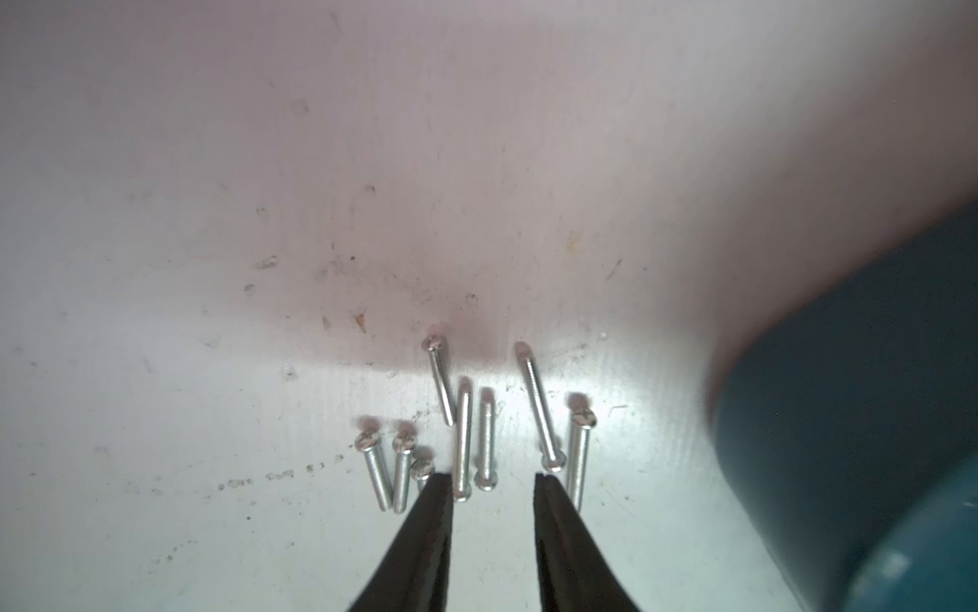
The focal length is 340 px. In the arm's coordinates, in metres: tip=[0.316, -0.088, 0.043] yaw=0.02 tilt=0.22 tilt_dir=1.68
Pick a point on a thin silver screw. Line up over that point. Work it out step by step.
Thin silver screw: at (368, 438)
Spot straight below the gripper: (491, 420)
Gap right in the picture: about -0.045 m
Gap up in the picture: about -0.004 m
Picture right, in the arm's axes = (cos(yaw), sin(yaw)) = (cos(0.02), sin(0.02)) = (1.000, 0.020)
Picture up, in the arm's axes = (-sin(yaw), cos(yaw)) = (-0.020, 1.000)
Move = gap right * picture right + gap up * picture up = -0.045 * (1.000, 0.020) + (-0.004) * (-0.020, 1.000) = (-0.045, -0.005) m
New position = tip + move = (0.316, -0.088) + (-0.045, -0.005) = (0.271, -0.093) m
Length of the move = sqrt((-0.045)^2 + (-0.005)^2) = 0.045 m
Lined up already (within 0.02 m)? 0.045 >= 0.02, so no
